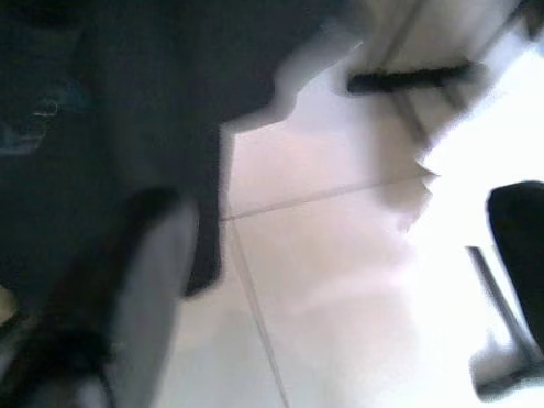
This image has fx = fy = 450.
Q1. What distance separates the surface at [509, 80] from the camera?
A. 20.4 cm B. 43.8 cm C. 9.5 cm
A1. B. 43.8 cm

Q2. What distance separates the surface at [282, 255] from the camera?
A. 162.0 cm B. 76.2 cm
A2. B. 76.2 cm

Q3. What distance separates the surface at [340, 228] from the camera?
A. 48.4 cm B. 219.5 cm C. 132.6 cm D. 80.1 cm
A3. D. 80.1 cm

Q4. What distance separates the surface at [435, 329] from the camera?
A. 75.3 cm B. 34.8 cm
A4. A. 75.3 cm

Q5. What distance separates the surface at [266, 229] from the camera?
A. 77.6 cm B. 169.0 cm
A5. A. 77.6 cm

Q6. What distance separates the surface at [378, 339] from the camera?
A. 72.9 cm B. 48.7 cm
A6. A. 72.9 cm

